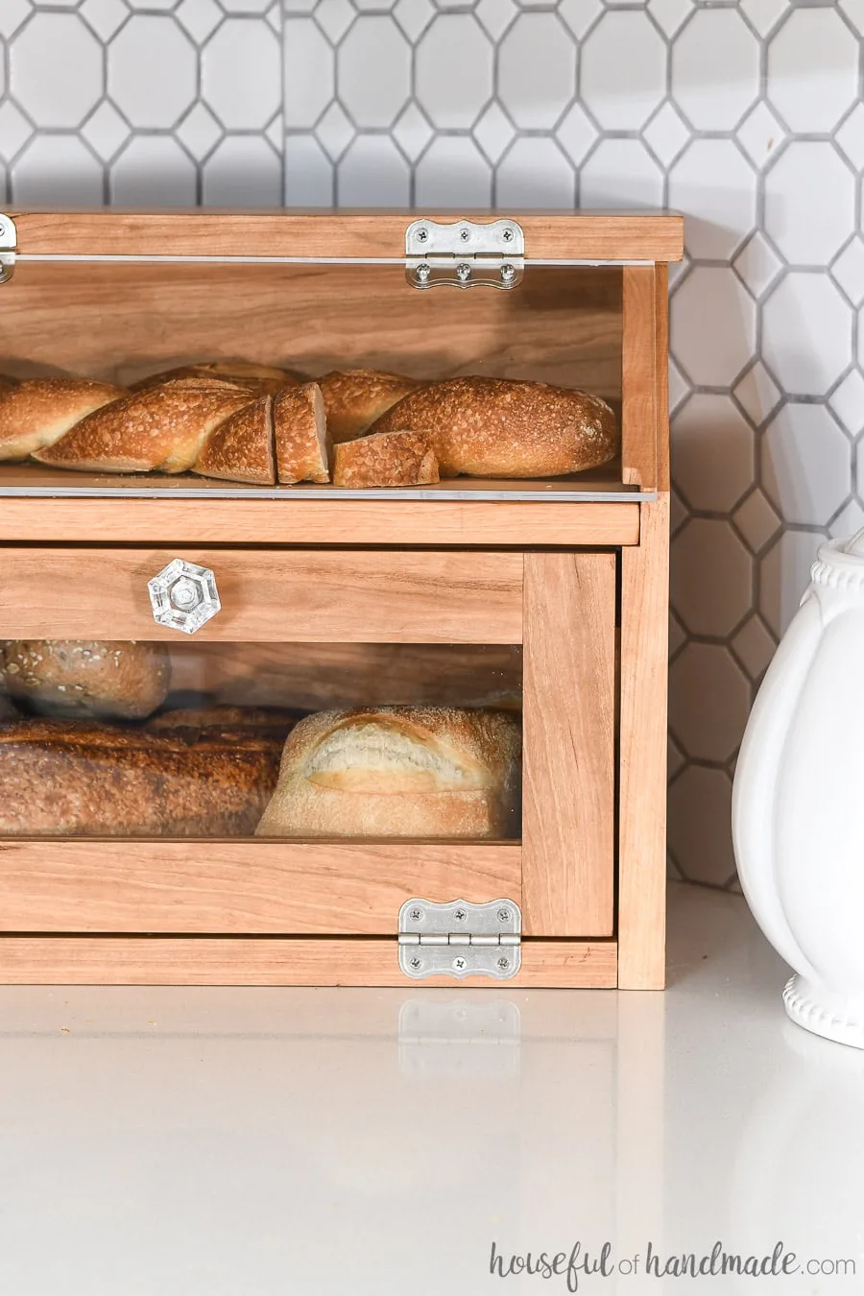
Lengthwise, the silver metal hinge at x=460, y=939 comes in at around 62 mm.
